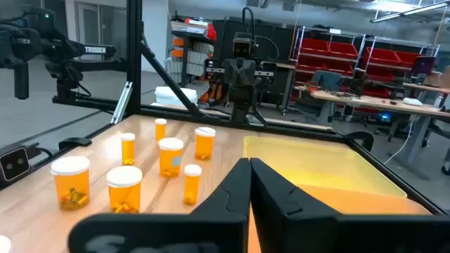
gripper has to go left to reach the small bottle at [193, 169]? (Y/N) Y
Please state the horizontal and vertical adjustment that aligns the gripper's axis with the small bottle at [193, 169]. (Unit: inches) 2.5 in left; 5.1 in down
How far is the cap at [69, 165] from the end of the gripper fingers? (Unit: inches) ~12.2 in
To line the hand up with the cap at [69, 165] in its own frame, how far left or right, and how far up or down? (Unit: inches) 9.1 in left; 4.1 in down
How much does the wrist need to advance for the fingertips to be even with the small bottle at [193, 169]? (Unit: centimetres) ~21.5 cm
